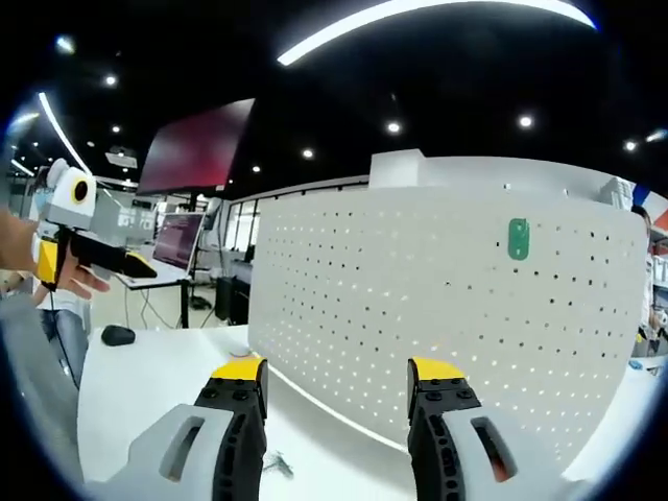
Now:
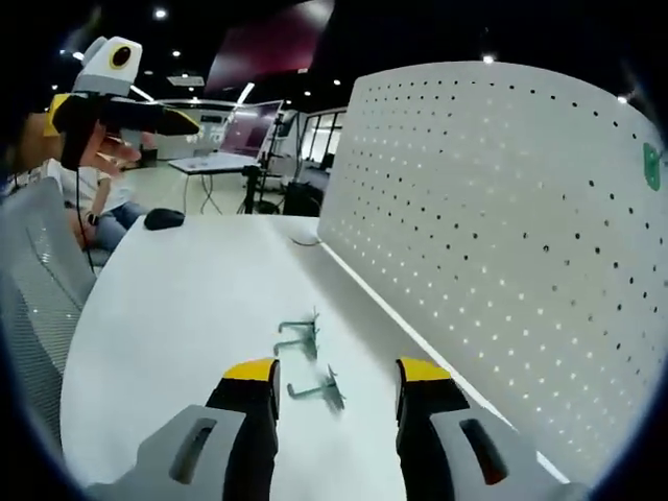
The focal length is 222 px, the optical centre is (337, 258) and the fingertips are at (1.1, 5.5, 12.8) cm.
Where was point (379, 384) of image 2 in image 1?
[326, 463]
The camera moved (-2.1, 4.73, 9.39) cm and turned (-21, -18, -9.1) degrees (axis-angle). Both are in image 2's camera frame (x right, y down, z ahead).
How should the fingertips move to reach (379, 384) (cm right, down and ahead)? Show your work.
Match in image 1: (326, 463)
Lens distortion: too large to triangulate
Depth by eye ≈ 19.1 cm
Right of the camera ≈ 4.2 cm
Down from the camera ≈ 12.5 cm
Offset = (right, down, depth) - fingertips = (4.2, 12.5, 19.1) - (1.1, 5.5, 12.8) = (3.1, 7.0, 6.3) cm
Between the fingers? no
